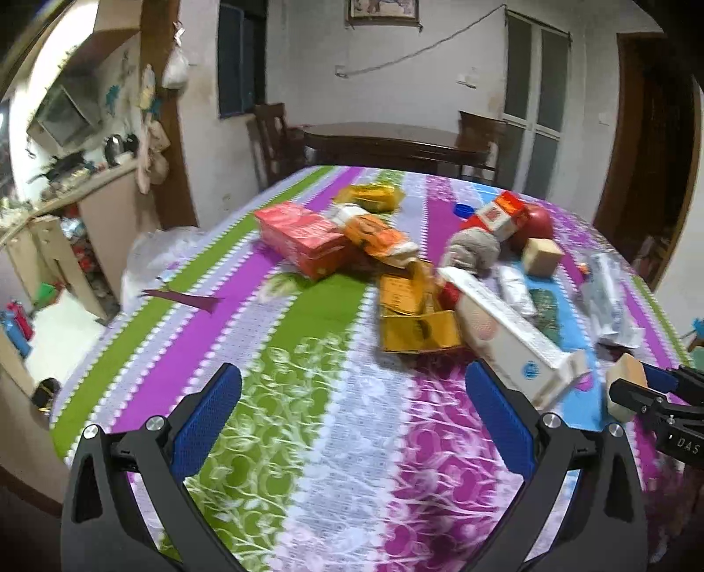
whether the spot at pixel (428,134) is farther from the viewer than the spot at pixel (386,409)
Yes.
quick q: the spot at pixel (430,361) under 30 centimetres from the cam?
Yes.
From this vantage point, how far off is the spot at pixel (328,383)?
About 17.6 centimetres from the camera.
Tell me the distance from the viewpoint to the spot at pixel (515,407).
Depth: 7.2 centimetres.
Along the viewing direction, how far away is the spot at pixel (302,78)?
181.7 centimetres from the camera.
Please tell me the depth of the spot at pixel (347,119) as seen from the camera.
That's 202.7 centimetres.
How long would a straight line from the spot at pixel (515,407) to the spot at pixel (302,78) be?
266.1 centimetres
